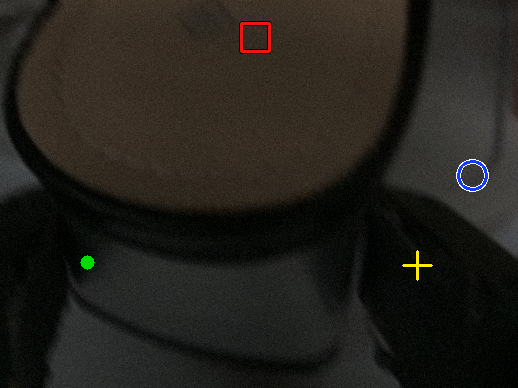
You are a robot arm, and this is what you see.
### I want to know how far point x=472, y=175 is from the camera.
That's 141 mm.

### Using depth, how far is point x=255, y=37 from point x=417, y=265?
Estimated: 37 mm.

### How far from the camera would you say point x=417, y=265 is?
Close to 82 mm.

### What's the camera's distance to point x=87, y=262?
I'd say 81 mm.

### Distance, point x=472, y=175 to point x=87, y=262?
Looks like 93 mm.

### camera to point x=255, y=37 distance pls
That's 80 mm.

